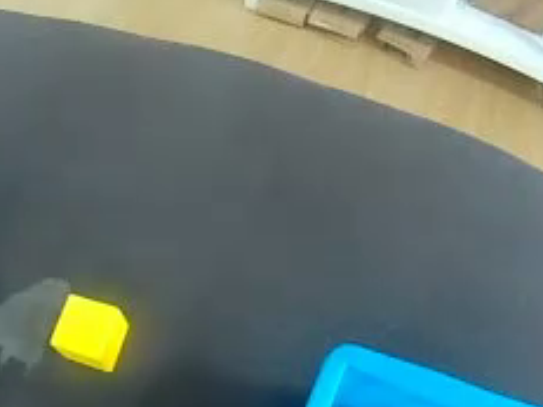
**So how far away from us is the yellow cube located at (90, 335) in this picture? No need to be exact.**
0.25 m.

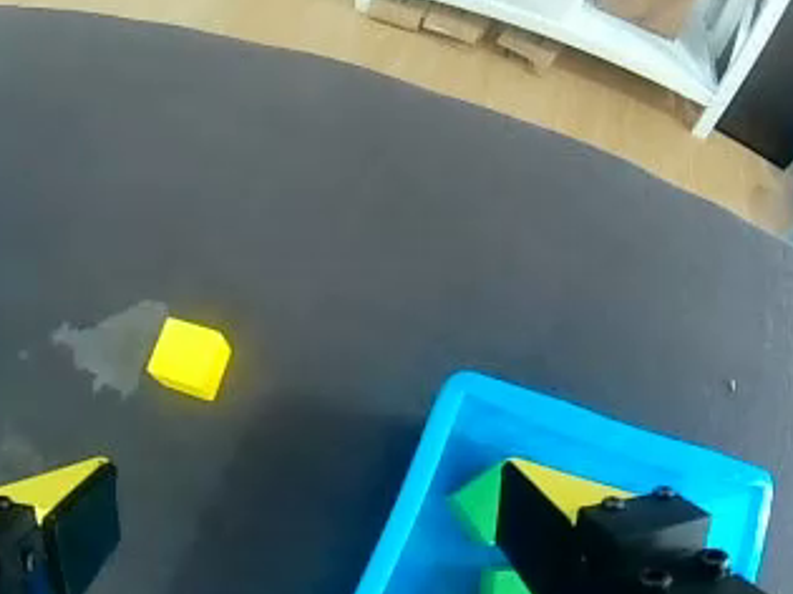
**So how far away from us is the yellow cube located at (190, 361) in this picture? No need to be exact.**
0.25 m.

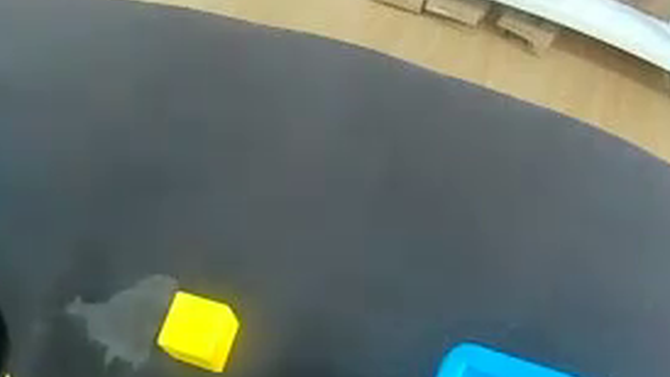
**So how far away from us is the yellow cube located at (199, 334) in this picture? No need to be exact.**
0.25 m.

